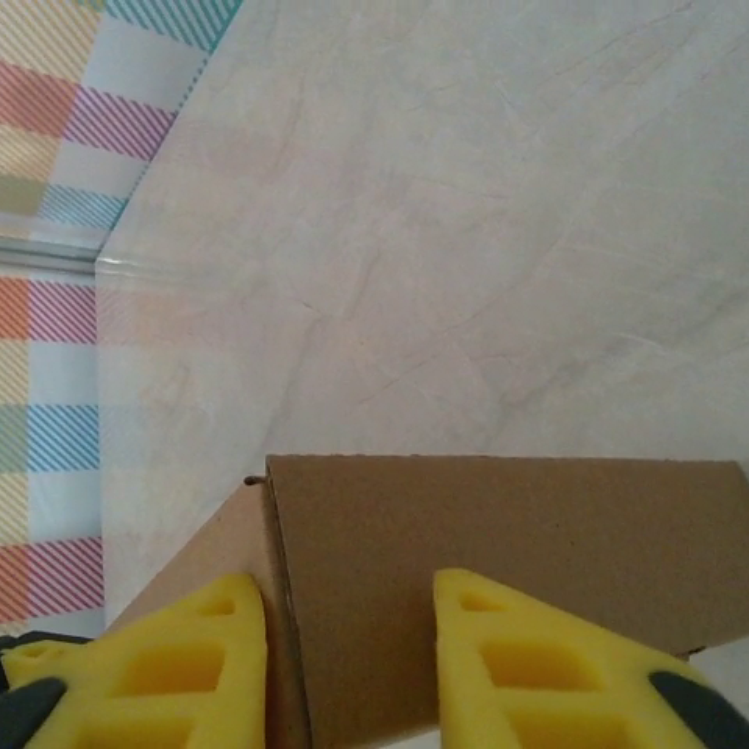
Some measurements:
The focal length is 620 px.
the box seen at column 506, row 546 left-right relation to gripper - right
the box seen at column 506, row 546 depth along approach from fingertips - 0.014 meters
